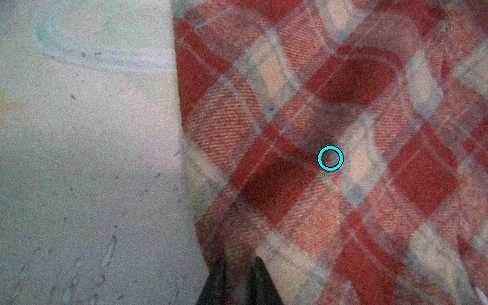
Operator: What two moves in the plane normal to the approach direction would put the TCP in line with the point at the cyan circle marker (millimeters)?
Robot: 56 to the right and 46 up
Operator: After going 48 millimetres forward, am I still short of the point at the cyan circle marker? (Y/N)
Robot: N
